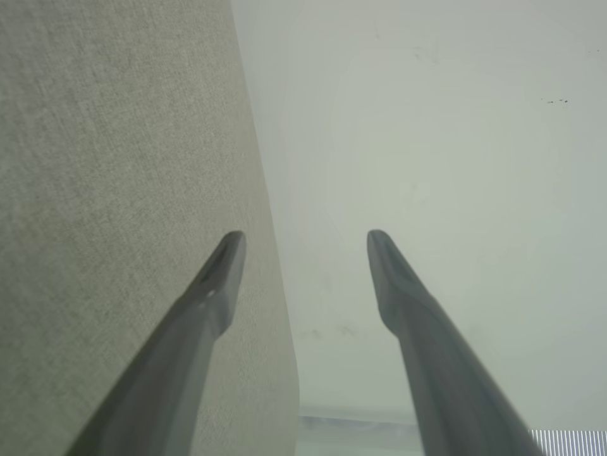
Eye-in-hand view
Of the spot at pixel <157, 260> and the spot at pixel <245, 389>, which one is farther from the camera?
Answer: spot at pixel <245, 389>
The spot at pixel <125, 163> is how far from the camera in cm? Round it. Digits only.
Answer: 16
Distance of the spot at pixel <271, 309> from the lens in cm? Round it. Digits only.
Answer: 41
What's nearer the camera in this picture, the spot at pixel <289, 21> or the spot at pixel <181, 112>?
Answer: spot at pixel <181, 112>
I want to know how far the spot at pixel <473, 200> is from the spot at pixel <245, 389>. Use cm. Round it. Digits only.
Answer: 58
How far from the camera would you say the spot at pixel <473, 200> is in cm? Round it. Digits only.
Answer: 64
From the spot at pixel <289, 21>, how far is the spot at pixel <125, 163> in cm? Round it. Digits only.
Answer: 48
